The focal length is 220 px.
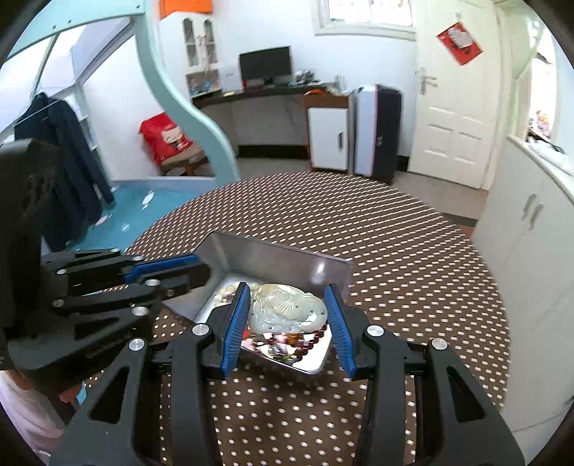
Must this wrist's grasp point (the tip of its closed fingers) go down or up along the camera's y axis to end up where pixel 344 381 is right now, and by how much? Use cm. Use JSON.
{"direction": "down", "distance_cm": 9.2}

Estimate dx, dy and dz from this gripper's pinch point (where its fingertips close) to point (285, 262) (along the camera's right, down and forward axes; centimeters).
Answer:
(-0.2, -1.1, 6.8)

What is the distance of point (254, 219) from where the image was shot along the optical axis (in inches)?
13.36

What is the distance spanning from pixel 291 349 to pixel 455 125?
2.111 metres

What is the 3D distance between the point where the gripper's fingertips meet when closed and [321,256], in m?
0.057

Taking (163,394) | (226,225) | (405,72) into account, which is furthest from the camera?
(405,72)

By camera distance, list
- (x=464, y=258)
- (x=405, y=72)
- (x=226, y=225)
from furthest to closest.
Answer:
(x=405, y=72)
(x=226, y=225)
(x=464, y=258)

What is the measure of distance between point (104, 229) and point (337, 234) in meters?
1.164

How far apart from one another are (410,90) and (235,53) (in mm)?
1640

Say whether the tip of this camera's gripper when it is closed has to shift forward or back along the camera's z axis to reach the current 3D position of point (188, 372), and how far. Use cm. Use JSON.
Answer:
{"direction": "back", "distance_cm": 7.6}

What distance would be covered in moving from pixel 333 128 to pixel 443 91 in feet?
3.572

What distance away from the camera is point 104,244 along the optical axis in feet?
2.527

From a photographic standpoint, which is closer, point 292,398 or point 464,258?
point 292,398

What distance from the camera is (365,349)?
0.230ft

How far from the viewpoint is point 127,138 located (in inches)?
49.22

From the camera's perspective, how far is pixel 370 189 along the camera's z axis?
1.217 ft

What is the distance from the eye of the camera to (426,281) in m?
0.218

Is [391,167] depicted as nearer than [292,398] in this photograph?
No

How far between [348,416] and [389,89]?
5.555 ft

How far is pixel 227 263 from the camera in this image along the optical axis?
0.240 metres

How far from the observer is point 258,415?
0.454 feet

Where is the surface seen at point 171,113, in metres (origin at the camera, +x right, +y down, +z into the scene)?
(-0.450, -0.469, 0.687)

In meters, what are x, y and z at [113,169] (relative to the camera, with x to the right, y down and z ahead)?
(-1.287, -0.475, 1.214)

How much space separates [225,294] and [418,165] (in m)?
2.102

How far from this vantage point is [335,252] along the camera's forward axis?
0.272 meters

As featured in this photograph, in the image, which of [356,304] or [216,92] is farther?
[216,92]

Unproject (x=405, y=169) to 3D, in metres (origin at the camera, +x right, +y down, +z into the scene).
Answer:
(1.139, -0.615, 1.845)
